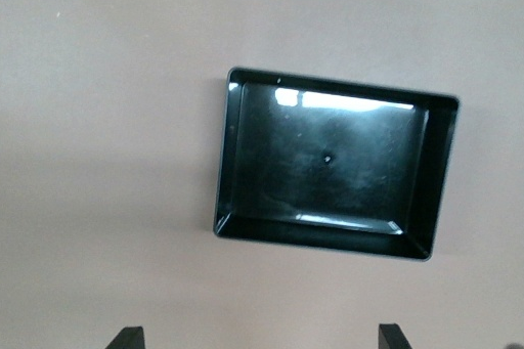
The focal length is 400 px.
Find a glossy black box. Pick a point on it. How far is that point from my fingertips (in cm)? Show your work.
Where the fingertips would meet: at (262, 331), depth: about 16.4 cm
Glossy black box: at (334, 164), depth: about 65.5 cm
Ahead = object depth - fingertip depth = 65.5 - 16.4 = 49.1 cm
Right of the fingertips: about 8.7 cm
Down from the fingertips: about -9.7 cm
Distance = sqrt(ahead^2 + right^2 + down^2) = sqrt(49.1^2 + 8.7^2 + (-9.7)^2) = 50.8 cm
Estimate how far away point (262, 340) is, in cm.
71.3
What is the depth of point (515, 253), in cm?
67.9
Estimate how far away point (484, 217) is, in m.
0.669
